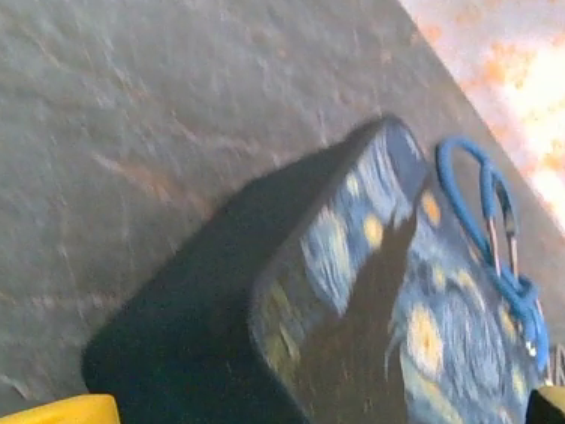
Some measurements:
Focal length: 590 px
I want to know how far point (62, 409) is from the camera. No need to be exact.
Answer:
9 centimetres.
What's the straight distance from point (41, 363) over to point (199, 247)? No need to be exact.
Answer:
6 centimetres.
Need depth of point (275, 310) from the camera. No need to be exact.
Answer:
14 centimetres.
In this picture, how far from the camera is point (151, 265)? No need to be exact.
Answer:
21 centimetres.
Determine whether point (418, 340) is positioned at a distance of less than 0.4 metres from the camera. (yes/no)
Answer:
Yes.
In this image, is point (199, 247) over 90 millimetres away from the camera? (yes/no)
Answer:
Yes.
